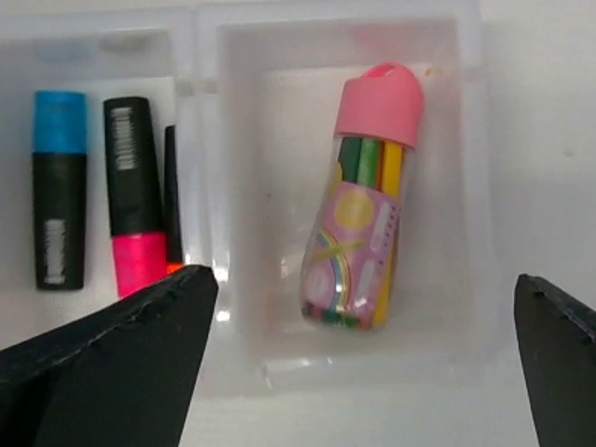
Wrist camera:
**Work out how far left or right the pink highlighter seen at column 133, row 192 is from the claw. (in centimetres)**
left: 12.5 cm

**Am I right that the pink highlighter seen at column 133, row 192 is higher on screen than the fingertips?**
yes

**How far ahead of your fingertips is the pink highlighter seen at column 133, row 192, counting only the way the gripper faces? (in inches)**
about 4.8 in

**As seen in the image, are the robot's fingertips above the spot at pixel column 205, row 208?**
no

